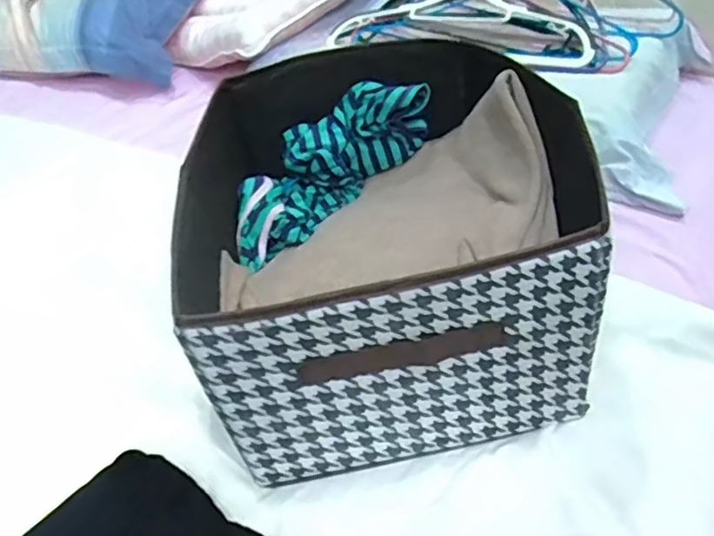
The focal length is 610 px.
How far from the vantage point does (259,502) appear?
1.598 feet

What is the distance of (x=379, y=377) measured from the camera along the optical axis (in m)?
0.440

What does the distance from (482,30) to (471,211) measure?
1.234 ft

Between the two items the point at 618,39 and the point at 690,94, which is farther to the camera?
the point at 690,94

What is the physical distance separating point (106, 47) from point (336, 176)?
0.557 meters

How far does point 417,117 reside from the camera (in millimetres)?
706

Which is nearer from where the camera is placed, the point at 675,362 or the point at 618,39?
the point at 675,362

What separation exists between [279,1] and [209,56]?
173mm

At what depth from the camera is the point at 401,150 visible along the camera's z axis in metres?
0.722

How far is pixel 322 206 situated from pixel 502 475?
36.3cm

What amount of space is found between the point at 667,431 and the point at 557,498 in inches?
4.53

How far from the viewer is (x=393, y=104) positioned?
2.247 ft

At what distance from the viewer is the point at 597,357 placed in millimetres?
530

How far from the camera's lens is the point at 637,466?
18.52 inches

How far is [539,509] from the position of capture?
449 mm

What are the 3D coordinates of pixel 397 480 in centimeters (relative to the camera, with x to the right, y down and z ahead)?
(3.1, 16.6, 47.8)

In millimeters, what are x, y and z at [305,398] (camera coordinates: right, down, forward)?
(-37, 94, 446)

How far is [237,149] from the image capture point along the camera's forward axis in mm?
690

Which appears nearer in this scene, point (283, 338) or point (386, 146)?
point (283, 338)

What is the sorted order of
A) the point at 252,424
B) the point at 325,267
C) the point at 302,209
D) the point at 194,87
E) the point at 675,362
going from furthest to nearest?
1. the point at 194,87
2. the point at 302,209
3. the point at 325,267
4. the point at 675,362
5. the point at 252,424

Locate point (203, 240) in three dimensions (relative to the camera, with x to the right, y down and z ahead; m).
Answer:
(-0.132, -0.024, 0.538)

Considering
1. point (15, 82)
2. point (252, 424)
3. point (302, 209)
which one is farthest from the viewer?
point (15, 82)

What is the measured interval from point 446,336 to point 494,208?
8.90 inches
